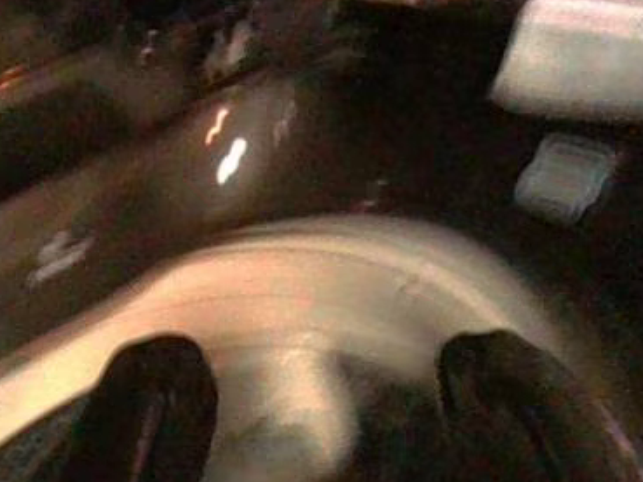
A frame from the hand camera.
Along the camera's viewing axis, pixel (328, 11) is 402 mm out.
The depth at pixel (375, 287) is 387 mm.
The estimated depth of pixel (631, 472) from the camera is 66 mm.
The distance from pixel (605, 411) to pixel (328, 11) is 359 mm.
Of pixel (81, 423) and pixel (293, 287), the camera is closer to pixel (81, 423).
Pixel (293, 287) and pixel (81, 423) sit about 323 mm from each other.
Measured point to point, pixel (216, 14) and pixel (631, 472) are 345 mm apart.
